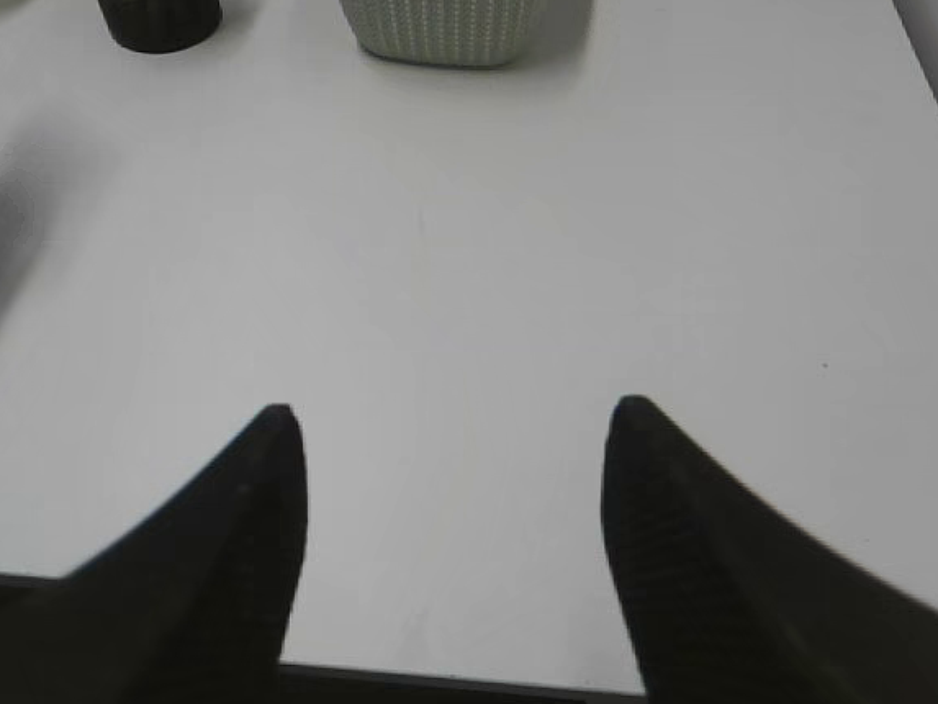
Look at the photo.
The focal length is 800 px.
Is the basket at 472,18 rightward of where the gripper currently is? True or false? true
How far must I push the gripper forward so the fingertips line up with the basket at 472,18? Estimated 421 millimetres.
